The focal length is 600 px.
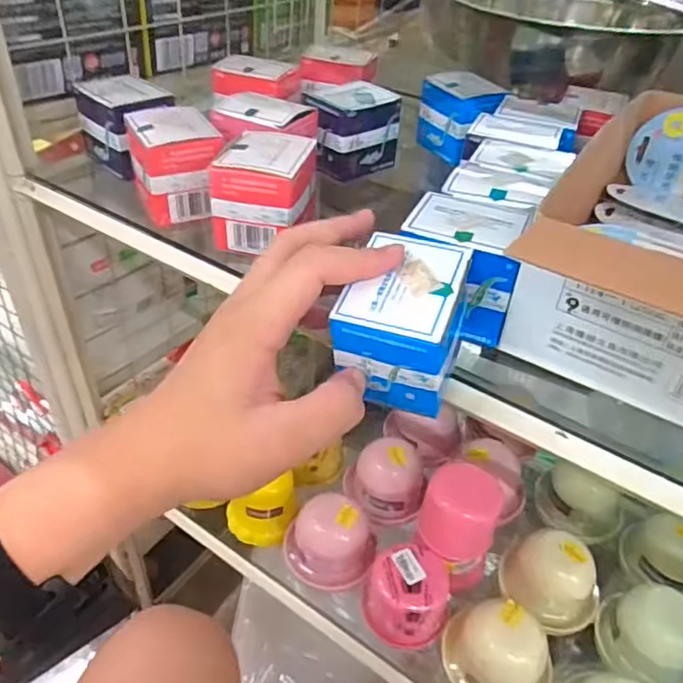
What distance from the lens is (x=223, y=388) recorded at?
26.5 centimetres

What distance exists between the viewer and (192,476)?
26.3 centimetres

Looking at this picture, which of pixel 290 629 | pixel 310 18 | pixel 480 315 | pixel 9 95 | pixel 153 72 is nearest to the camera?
pixel 480 315

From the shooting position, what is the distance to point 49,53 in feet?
1.673

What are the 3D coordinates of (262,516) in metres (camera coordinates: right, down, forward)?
(-0.082, 0.182, 0.625)

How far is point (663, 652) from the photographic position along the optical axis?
515 millimetres

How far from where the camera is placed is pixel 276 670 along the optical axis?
0.776m

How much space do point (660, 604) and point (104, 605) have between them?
465 mm

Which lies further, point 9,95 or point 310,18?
point 310,18

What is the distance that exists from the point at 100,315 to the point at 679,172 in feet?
1.907

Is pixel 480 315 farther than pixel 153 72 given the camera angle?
No

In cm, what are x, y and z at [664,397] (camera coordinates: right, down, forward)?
(15.8, 2.7, 29.5)

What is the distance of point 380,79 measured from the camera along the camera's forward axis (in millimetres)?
861

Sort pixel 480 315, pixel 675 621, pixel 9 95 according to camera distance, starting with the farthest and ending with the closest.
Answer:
pixel 675 621 > pixel 9 95 > pixel 480 315

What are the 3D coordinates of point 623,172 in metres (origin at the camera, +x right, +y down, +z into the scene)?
(0.229, -0.138, 0.492)

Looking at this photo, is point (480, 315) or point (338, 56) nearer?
point (480, 315)

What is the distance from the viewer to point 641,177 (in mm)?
486

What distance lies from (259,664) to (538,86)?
2.533 feet

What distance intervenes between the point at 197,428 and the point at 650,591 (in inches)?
18.50

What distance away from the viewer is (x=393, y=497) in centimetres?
63.7

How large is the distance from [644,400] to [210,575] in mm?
848

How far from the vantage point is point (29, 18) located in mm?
485

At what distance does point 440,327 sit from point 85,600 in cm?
21.3
